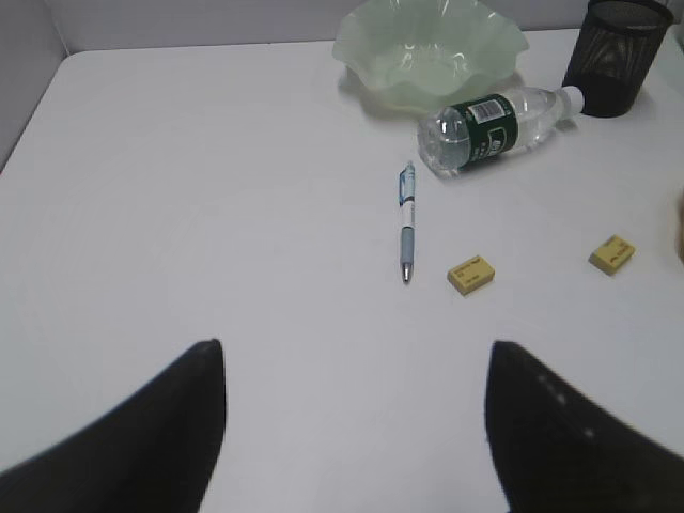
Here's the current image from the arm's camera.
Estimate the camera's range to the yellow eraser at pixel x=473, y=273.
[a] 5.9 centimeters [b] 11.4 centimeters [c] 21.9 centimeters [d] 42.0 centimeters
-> [d] 42.0 centimeters
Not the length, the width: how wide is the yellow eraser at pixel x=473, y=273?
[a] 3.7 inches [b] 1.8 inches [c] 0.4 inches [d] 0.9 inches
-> [d] 0.9 inches
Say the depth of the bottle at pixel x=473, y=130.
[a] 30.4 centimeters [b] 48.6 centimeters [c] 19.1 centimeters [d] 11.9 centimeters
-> [b] 48.6 centimeters
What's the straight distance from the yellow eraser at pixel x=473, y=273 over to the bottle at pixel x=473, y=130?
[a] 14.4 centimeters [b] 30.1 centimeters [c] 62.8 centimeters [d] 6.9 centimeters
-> [a] 14.4 centimeters
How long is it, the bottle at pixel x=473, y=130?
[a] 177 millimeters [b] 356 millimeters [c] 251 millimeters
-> [a] 177 millimeters
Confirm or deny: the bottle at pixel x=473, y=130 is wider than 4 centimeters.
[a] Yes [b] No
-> [a] Yes
